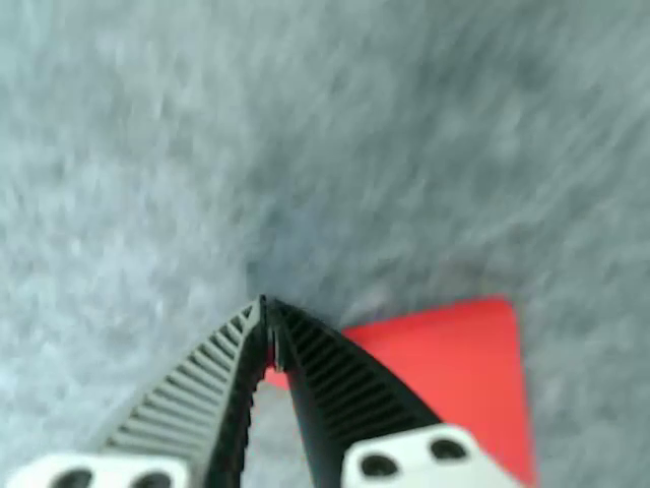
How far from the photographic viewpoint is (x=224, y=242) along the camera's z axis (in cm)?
10.3

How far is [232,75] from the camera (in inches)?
3.45

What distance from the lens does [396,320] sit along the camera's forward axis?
116mm

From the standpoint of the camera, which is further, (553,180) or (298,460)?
(298,460)

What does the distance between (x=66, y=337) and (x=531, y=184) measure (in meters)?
0.114

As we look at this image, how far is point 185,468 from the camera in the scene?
0.227ft

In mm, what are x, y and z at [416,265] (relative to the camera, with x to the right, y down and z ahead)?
(24, 6, 109)

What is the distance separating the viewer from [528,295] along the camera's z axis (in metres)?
0.113

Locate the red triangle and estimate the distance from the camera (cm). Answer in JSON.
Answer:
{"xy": [446, 356], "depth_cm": 11.8}

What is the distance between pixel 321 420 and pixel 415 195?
0.050m

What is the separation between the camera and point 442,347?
117 mm

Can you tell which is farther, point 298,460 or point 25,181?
point 298,460

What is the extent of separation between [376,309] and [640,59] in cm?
7.5

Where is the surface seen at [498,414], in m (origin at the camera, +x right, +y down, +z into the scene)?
(0.051, 0.048, 0.128)

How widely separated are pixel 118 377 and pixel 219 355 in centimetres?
4.1

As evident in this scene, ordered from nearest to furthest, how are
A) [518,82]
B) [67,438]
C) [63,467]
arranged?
[63,467] < [518,82] < [67,438]

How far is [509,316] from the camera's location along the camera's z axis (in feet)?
0.373

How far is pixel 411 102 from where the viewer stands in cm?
9.1
